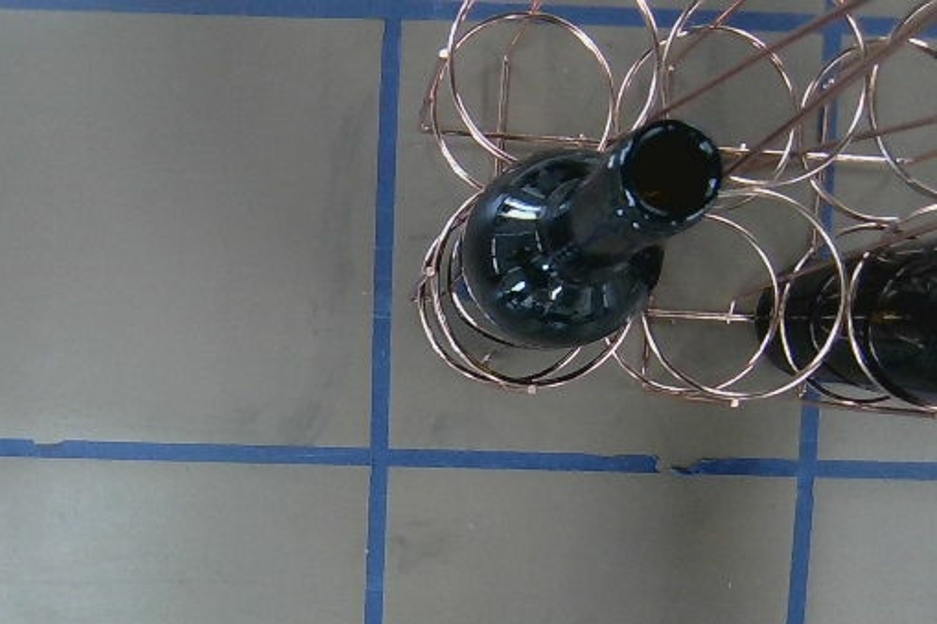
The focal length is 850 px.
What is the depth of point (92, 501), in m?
0.470
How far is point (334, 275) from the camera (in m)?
0.461
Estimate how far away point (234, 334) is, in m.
0.463
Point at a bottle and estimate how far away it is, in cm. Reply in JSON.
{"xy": [562, 234], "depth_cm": 26.5}
